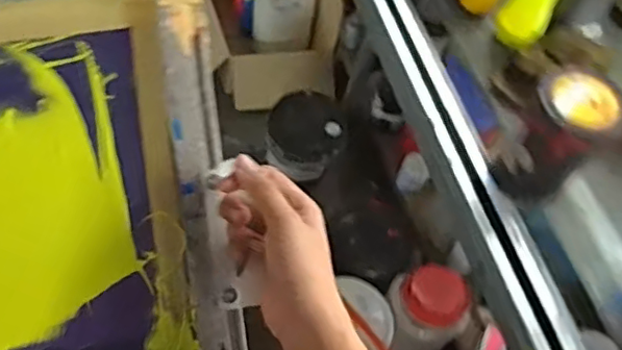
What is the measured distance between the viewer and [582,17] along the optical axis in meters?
1.29

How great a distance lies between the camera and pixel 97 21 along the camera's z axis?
1.841 feet

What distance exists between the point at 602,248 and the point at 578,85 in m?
0.26

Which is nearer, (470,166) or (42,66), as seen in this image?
(42,66)

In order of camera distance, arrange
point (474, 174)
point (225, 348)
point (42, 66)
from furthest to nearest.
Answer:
point (474, 174) → point (42, 66) → point (225, 348)

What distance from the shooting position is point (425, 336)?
59.99 inches

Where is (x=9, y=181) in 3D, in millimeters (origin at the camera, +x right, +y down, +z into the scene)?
(-268, 4, 512)

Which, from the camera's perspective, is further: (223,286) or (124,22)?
(124,22)

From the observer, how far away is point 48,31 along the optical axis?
0.55m

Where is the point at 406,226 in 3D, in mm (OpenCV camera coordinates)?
(255, 152, 1854)

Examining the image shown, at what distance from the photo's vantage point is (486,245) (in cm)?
95.3

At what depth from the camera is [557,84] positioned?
3.002 ft

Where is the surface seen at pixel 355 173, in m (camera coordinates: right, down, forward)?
(0.119, 0.000, 1.955)

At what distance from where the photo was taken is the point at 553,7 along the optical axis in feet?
3.80

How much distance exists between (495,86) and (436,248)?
26.85 inches

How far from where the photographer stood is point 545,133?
3.060 ft

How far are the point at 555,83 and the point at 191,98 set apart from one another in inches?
21.88

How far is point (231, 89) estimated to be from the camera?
2.11 m

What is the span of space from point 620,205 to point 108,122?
0.82m

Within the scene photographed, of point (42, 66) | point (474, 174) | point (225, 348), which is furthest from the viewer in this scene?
point (474, 174)

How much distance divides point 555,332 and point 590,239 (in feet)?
0.77

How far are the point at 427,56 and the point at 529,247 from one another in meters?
0.39
